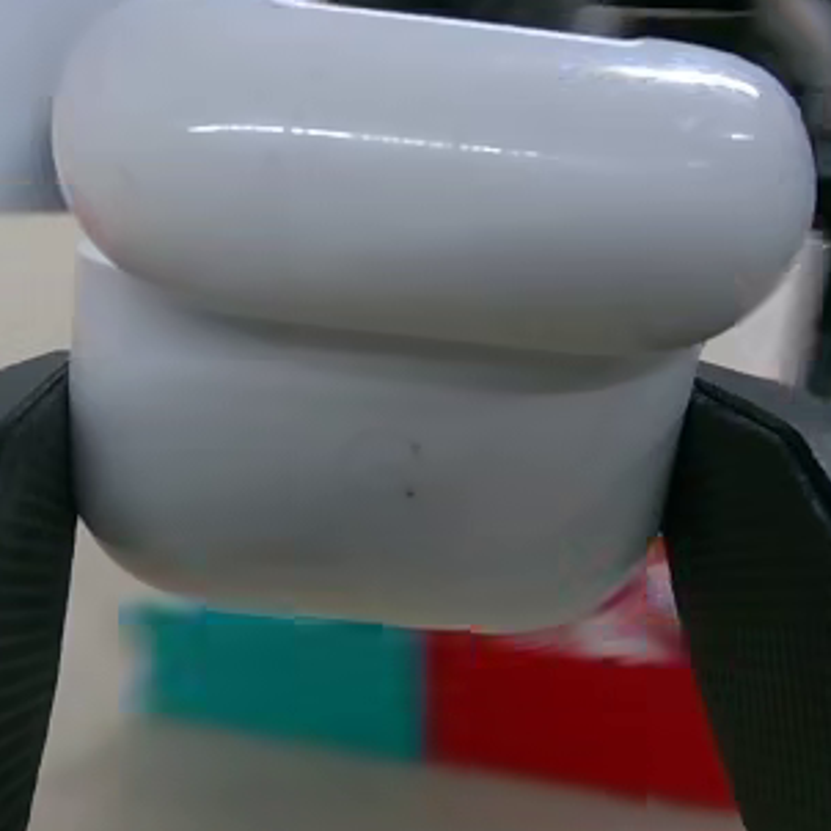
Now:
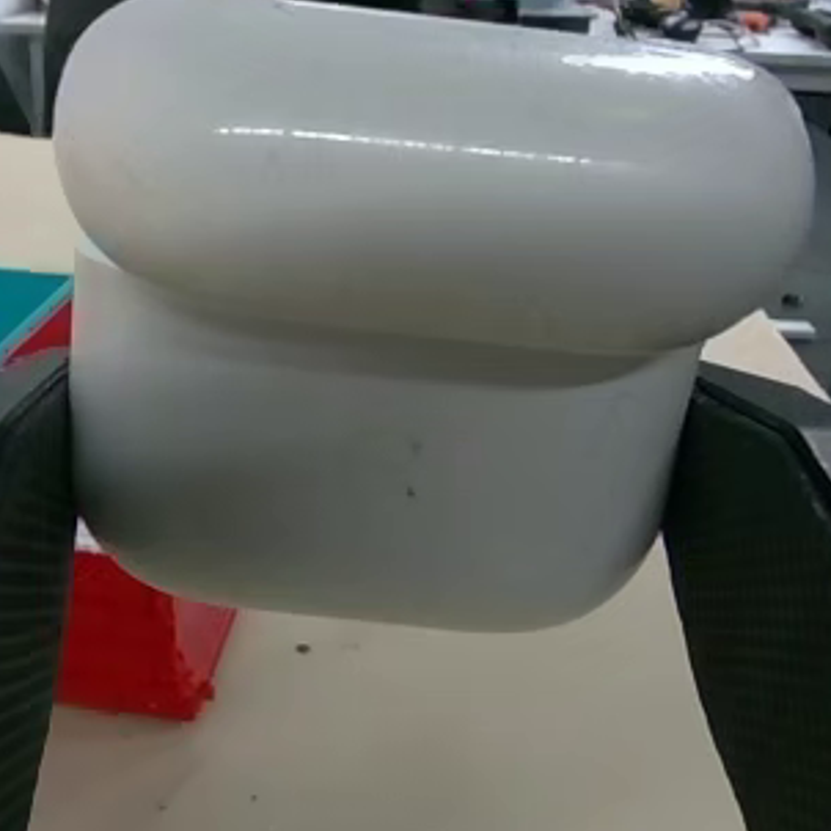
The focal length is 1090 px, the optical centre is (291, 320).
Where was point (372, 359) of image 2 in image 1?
moved
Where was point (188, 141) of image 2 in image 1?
moved
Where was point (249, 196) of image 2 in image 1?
moved
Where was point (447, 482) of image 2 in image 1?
moved
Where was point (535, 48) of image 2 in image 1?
on the gripper
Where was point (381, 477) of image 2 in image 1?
moved
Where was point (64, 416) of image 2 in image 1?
on the gripper
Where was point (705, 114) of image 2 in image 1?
on the gripper
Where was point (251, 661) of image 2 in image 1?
hidden
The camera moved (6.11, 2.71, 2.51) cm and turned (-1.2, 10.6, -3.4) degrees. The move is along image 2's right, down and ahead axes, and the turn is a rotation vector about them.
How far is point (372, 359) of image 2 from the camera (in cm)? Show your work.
Same point in image 1: it moved, so can't triangulate
Estimated depth: about 8.1 cm
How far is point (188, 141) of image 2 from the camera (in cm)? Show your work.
Same point in image 1: it moved, so can't triangulate
Estimated depth: about 7.2 cm
